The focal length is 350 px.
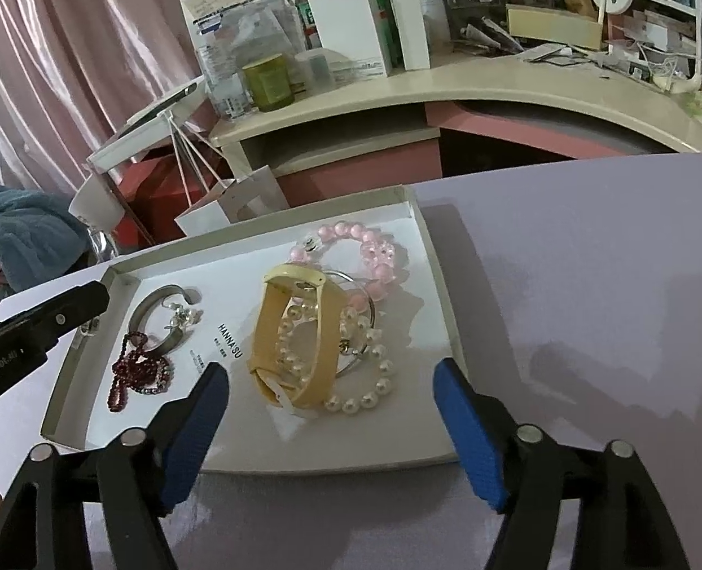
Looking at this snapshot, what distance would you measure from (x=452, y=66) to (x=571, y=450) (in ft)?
2.172

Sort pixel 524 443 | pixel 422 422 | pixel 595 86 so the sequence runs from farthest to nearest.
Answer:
pixel 595 86, pixel 422 422, pixel 524 443

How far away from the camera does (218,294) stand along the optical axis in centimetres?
25.6

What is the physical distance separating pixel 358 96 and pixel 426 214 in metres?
0.363

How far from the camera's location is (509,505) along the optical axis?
0.058 m

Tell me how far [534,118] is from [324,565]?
0.596m

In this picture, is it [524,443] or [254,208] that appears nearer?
[524,443]

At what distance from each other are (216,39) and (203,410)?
2.026 feet

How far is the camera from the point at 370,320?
198 mm

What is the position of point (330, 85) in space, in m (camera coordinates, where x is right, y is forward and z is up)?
(-0.033, 0.567, 0.368)

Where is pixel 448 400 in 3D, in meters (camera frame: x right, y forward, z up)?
(0.031, 0.102, -0.036)

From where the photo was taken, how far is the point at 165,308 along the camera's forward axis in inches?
10.38

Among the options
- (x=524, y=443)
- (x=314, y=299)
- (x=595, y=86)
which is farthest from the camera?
(x=595, y=86)

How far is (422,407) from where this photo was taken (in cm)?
16.5

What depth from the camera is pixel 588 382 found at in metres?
0.147

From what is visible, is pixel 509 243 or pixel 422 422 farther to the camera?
pixel 509 243

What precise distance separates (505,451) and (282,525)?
125 millimetres

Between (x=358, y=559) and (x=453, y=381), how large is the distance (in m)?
0.101

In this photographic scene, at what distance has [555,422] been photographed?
140 mm

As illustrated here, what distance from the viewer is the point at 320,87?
568 millimetres

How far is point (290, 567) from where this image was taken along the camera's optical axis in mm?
123

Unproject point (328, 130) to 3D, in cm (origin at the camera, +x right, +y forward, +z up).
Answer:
(-4.0, 61.6, 29.4)

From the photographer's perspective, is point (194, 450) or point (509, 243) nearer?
point (194, 450)
